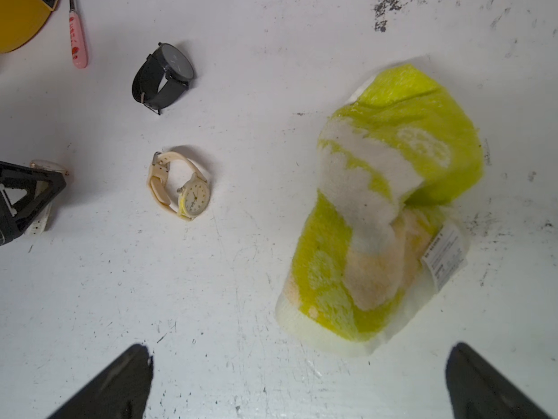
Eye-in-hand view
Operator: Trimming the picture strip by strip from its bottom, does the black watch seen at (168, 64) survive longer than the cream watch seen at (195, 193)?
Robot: yes
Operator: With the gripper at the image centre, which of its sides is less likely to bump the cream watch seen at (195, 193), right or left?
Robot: right
